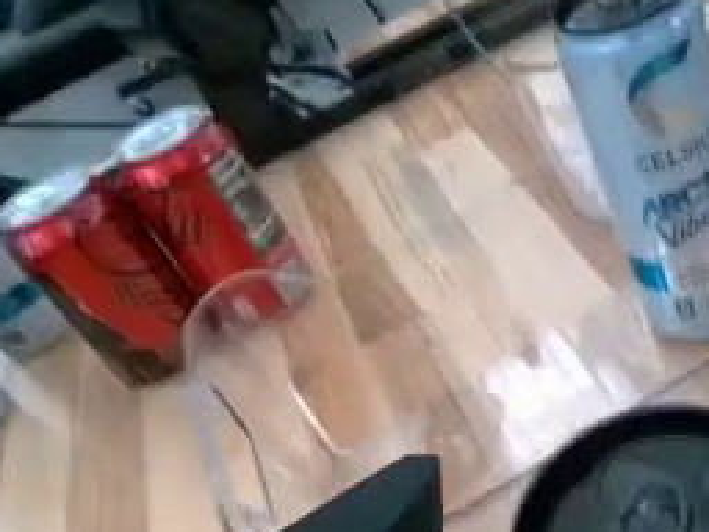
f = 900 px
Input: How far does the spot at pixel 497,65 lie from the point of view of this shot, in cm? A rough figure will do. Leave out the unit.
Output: 74
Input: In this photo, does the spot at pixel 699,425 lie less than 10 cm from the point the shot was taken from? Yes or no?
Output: no
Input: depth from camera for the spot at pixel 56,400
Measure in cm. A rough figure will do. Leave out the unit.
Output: 62
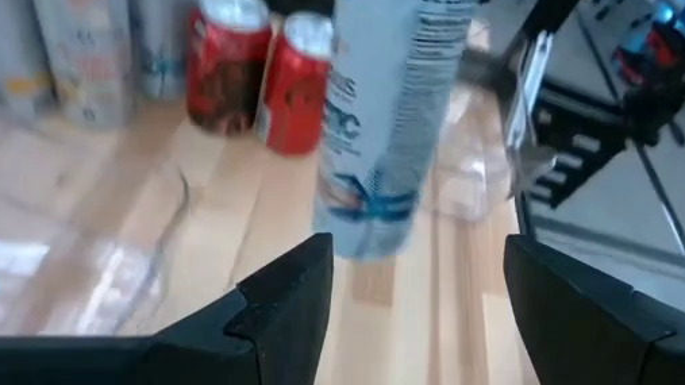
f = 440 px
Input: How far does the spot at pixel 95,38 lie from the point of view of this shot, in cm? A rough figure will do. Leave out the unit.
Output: 32
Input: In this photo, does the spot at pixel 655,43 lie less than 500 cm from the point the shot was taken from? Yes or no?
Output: yes
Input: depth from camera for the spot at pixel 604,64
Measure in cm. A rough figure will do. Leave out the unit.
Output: 306
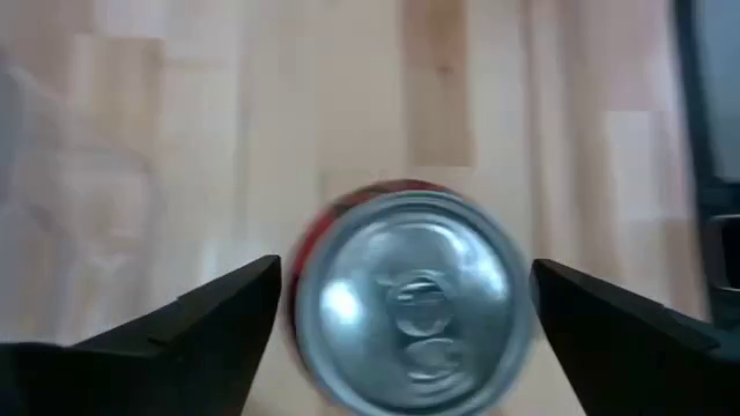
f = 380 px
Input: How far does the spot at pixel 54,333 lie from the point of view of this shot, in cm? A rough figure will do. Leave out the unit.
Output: 19
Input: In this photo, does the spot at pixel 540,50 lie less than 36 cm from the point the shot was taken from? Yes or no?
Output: yes
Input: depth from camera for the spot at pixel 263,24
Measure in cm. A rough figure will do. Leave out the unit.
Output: 22
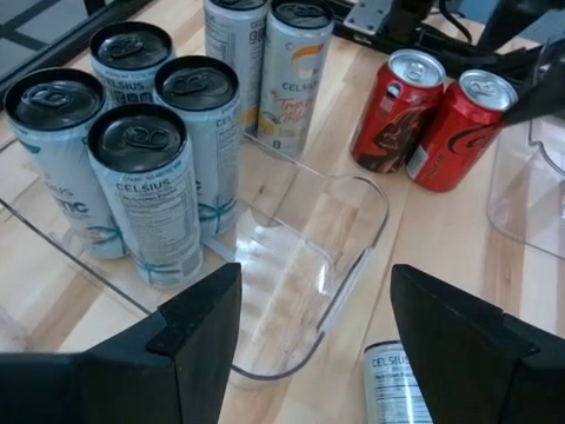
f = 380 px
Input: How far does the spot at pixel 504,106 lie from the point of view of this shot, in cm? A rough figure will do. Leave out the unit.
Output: 34
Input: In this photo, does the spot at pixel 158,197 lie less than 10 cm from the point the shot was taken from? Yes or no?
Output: no
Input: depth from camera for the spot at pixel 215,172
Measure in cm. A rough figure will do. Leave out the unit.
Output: 28
